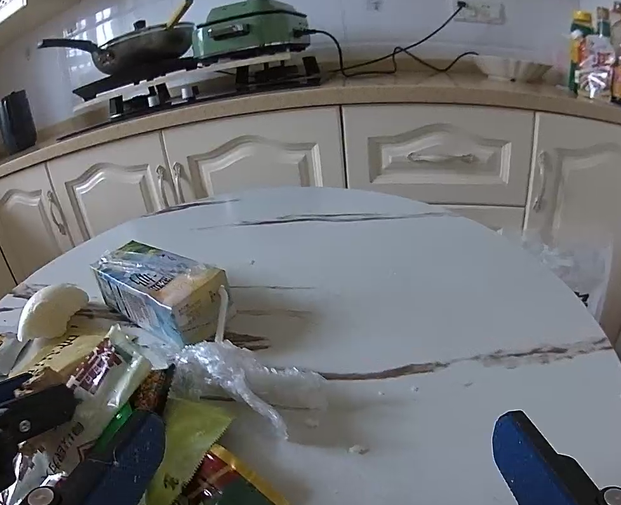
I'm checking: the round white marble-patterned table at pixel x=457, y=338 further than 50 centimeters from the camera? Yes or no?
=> No
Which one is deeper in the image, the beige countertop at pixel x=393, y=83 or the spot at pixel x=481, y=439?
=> Of the spot at pixel x=481, y=439 and the beige countertop at pixel x=393, y=83, the one with the larger depth is the beige countertop at pixel x=393, y=83.
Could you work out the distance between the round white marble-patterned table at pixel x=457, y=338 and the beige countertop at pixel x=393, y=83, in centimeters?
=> distance from the round white marble-patterned table at pixel x=457, y=338 to the beige countertop at pixel x=393, y=83 is roughly 65.8 centimeters
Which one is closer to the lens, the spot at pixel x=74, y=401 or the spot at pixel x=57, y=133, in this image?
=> Checking the spot at pixel x=74, y=401 against the spot at pixel x=57, y=133, the one with less depth is the spot at pixel x=74, y=401.
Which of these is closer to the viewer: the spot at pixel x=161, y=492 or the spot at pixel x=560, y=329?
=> Between the spot at pixel x=161, y=492 and the spot at pixel x=560, y=329, the lens is nearest to the spot at pixel x=161, y=492.
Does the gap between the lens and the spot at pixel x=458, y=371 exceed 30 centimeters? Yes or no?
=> No
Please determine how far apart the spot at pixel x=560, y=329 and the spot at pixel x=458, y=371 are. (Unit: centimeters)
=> The vector from the spot at pixel x=560, y=329 to the spot at pixel x=458, y=371 has a length of 8.3 centimeters.
